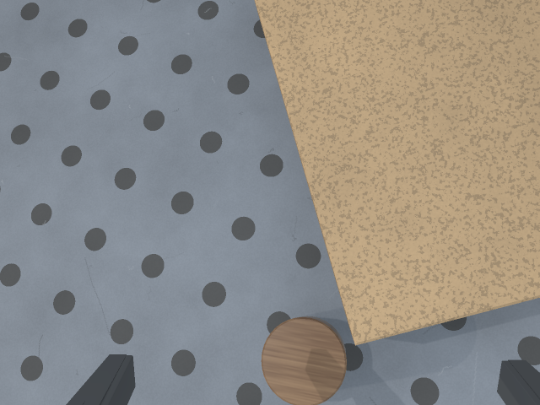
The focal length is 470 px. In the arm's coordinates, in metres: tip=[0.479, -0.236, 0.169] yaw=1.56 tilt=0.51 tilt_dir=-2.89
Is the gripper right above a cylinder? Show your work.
Cylinder: at (304, 360)
Going straight down, the gripper lands at: (327, 344)
Error right in the image: about -0.009 m
Error up in the image: about -0.007 m
Image right, in the arm's axes = (cos(yaw), sin(yaw)) = (cos(1.56), sin(1.56)) = (0.011, 1.000)
Image up, in the arm's axes = (-sin(yaw), cos(yaw)) = (-1.000, 0.011)
Move = error right * image right + error up * image up = -0.009 * (0.011, 1.000) + (-0.007) * (-1.000, 0.011) = (0.007, -0.009) m
New position = tip + move = (0.479, -0.236) + (0.007, -0.009) = (0.486, -0.245) m
Length of the move = sqrt(0.007^2 + (-0.009)^2) = 0.011 m
Lined up (within 0.02 m)? 0.011 < 0.02, so yes
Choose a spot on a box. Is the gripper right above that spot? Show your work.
Box: at (417, 150)
Going straight down, the gripper lands at: (327, 344)
Error right in the image: about 0.033 m
Error up in the image: about 0.069 m
Image right, in the arm's axes = (cos(yaw), sin(yaw)) = (cos(1.56), sin(1.56)) = (0.011, 1.000)
Image up, in the arm's axes = (-sin(yaw), cos(yaw)) = (-1.000, 0.011)
Move = error right * image right + error up * image up = 0.033 * (0.011, 1.000) + 0.069 * (-1.000, 0.011) = (-0.069, 0.034) m
New position = tip + move = (0.479, -0.236) + (-0.069, 0.034) = (0.410, -0.202) m
Length of the move = sqrt((-0.069)^2 + 0.034^2) = 0.077 m
Lined up (within 0.02 m)? 0.077 >= 0.02, so no
